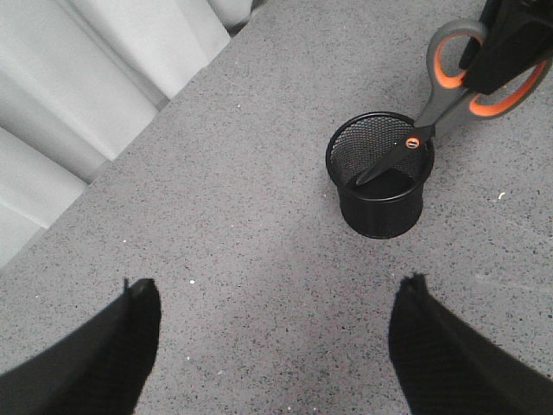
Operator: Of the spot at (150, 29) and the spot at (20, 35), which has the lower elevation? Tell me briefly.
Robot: The spot at (150, 29) is lower.
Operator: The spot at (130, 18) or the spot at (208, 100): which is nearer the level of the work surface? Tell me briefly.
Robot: It's the spot at (208, 100).
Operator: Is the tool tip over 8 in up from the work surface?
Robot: Yes.
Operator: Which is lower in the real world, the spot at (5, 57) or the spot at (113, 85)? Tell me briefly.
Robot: It's the spot at (113, 85).
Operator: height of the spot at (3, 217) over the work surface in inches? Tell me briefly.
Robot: It's 2.1 in up.
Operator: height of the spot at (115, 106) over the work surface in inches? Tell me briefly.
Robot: Its height is 2.3 in.
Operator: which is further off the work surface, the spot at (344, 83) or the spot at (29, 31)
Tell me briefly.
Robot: The spot at (29, 31) is higher.
